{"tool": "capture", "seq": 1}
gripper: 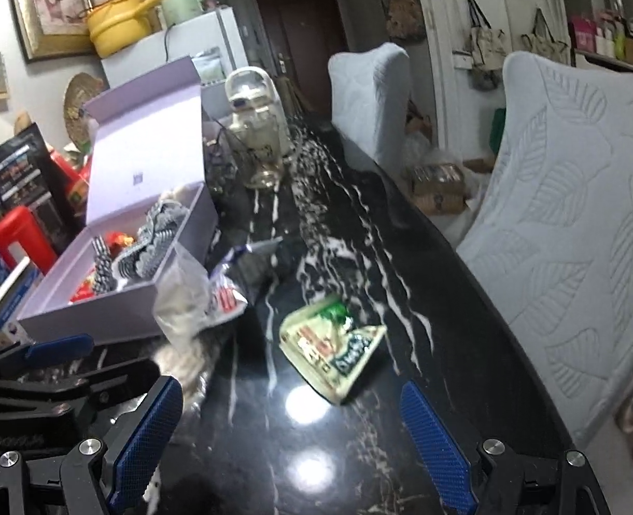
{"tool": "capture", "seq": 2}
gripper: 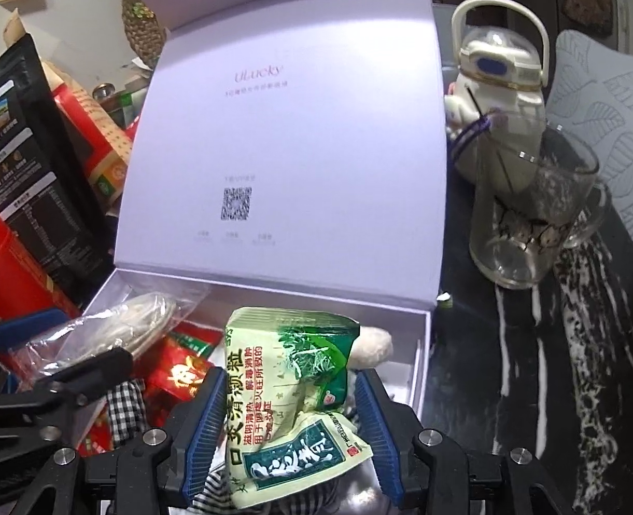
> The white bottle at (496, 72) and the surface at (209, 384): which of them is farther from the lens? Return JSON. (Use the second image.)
{"answer": "white bottle at (496, 72)"}
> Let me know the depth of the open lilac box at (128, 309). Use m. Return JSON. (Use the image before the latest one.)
{"answer_m": 0.252}
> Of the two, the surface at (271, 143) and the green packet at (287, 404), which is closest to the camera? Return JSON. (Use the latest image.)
{"answer": "green packet at (287, 404)"}
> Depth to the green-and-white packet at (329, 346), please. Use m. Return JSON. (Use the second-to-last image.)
{"answer_m": 0.211}
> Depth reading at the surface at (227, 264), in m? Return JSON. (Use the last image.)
{"answer_m": 0.176}
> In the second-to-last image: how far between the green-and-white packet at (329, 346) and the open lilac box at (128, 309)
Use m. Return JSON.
{"answer_m": 0.184}
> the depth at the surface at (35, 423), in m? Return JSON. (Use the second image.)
{"answer_m": 0.067}
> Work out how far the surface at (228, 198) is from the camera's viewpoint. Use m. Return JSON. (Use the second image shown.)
{"answer_m": 0.179}
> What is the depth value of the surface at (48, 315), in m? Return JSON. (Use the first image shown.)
{"answer_m": 0.245}
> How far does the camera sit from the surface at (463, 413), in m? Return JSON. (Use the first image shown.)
{"answer_m": 0.168}
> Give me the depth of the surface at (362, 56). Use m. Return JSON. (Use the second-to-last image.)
{"answer_m": 0.741}
